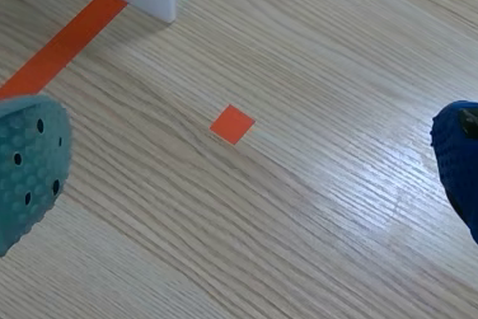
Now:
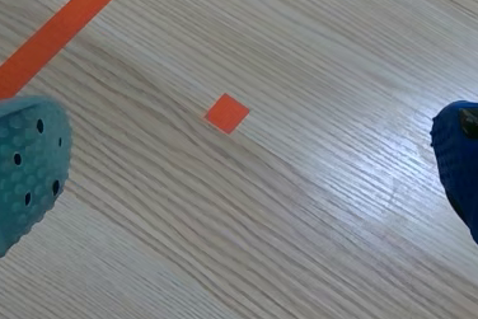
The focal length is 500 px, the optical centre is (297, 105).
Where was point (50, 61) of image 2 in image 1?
[58, 74]
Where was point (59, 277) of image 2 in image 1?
[66, 288]
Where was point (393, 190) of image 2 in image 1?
[397, 198]
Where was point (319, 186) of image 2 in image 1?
[324, 195]
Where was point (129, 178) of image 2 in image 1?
[135, 189]
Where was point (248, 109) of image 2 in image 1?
[253, 120]
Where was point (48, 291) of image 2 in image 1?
[56, 302]
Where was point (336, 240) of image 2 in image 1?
[341, 250]
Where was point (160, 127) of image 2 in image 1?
[167, 138]
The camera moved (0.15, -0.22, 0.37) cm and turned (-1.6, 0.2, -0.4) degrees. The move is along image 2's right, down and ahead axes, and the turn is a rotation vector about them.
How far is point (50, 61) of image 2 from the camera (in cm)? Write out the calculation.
In image 1: (58, 74)
Lens distortion: small
Corrected for the turn = (58, 74) rotated by (1.6, -0.2, 0.4) degrees = (56, 58)
Parallax in x = 56 - 50 = 6 px, too small to triangulate
Depth by eye ~ 30.0 cm
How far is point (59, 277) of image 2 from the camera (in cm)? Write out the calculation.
In image 1: (66, 288)
Lens distortion: small
Corrected for the turn = (66, 288) rotated by (1.6, -0.2, 0.4) degrees = (65, 271)
Parallax in x = 65 - 59 = 6 px, too small to triangulate
Depth by eye ~ 25.4 cm
